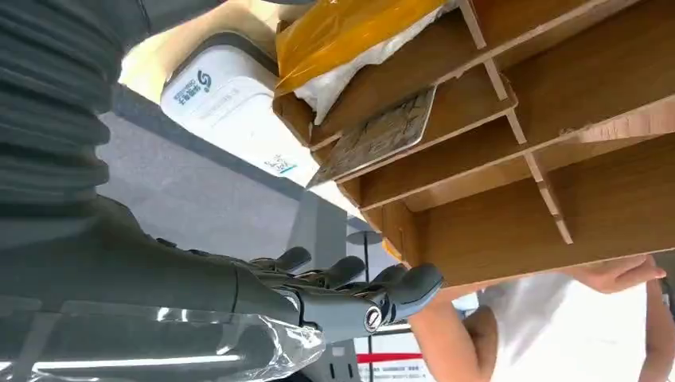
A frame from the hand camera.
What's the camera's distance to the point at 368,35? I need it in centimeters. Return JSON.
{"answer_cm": 15.3}
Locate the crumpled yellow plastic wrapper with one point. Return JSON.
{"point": [351, 27]}
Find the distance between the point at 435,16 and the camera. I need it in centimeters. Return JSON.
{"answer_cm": 15.7}
